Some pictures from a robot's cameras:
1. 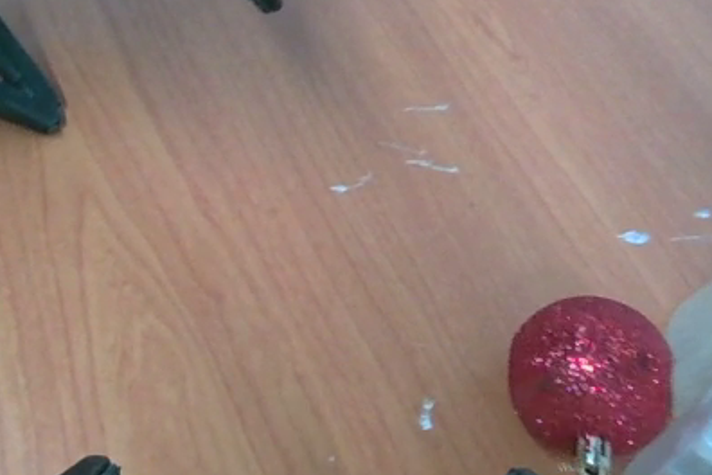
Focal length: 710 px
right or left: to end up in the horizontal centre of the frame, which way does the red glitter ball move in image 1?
Left.
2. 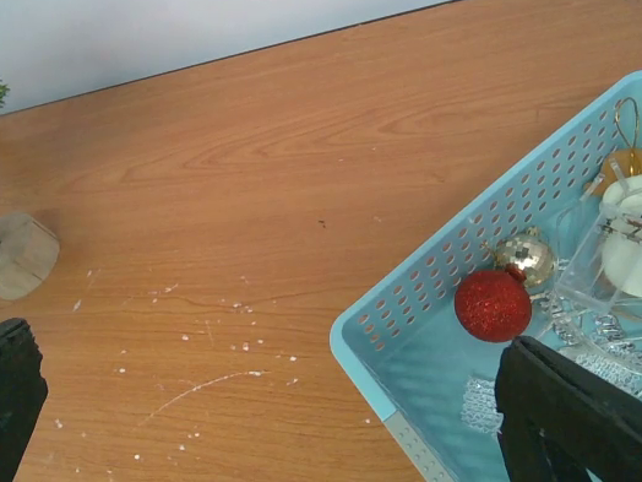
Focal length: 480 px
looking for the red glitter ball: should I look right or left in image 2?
Right.
